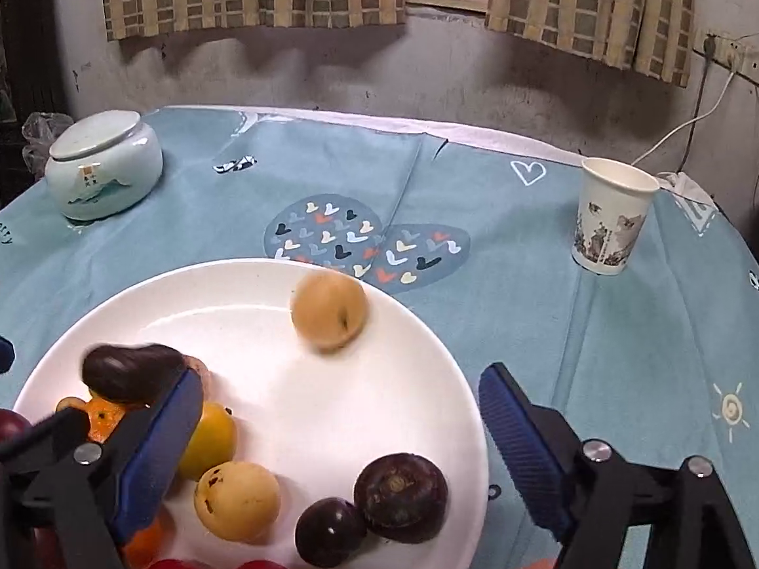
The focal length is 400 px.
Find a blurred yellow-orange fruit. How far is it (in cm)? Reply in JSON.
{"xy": [330, 320], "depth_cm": 22.1}
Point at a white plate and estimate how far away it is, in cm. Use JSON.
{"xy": [402, 359], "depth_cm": 21.1}
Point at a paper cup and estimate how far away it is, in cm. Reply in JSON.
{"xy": [611, 221], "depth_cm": 26.1}
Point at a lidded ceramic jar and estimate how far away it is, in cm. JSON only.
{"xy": [103, 172], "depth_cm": 33.0}
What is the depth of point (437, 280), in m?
0.29
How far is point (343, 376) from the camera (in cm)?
22.0
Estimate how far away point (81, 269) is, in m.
0.29
